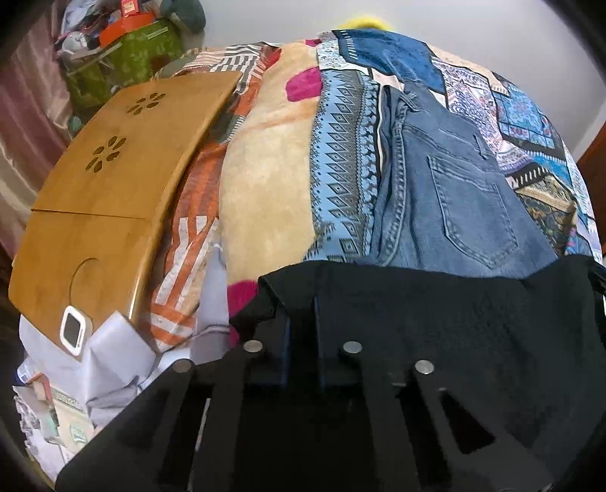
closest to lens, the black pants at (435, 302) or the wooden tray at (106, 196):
The black pants.
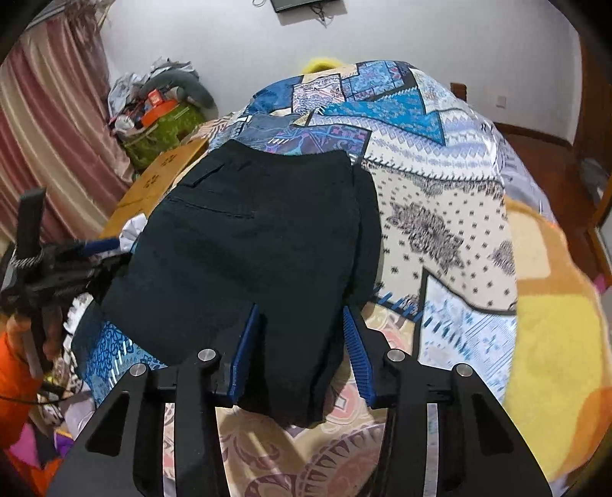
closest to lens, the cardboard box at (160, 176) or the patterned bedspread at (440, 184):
The patterned bedspread.
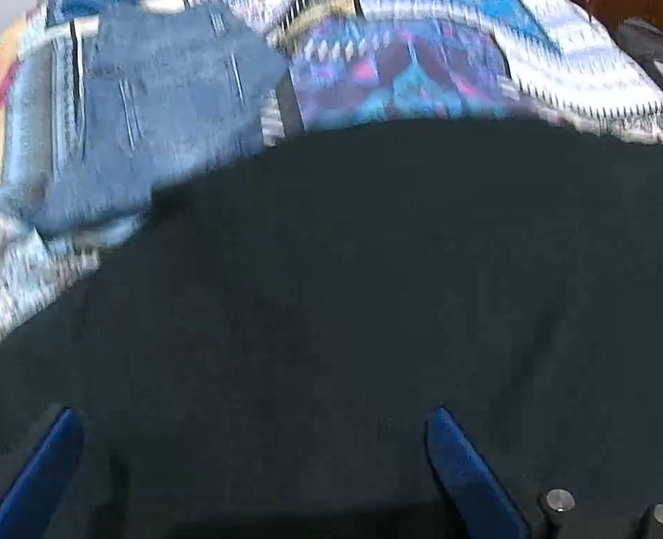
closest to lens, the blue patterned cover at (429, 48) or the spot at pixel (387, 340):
The spot at pixel (387, 340).
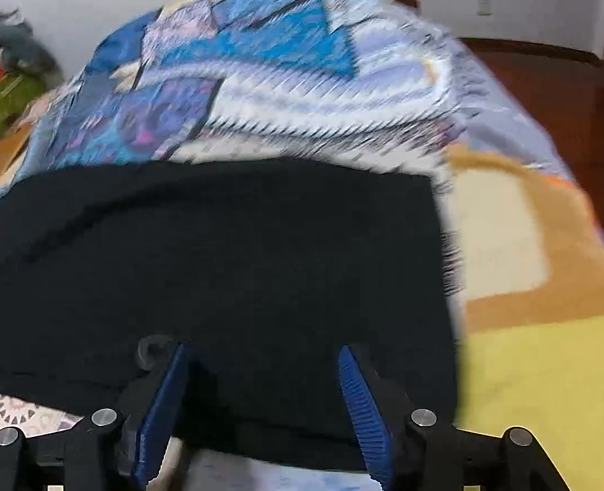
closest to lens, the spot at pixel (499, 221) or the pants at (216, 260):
The pants at (216, 260).
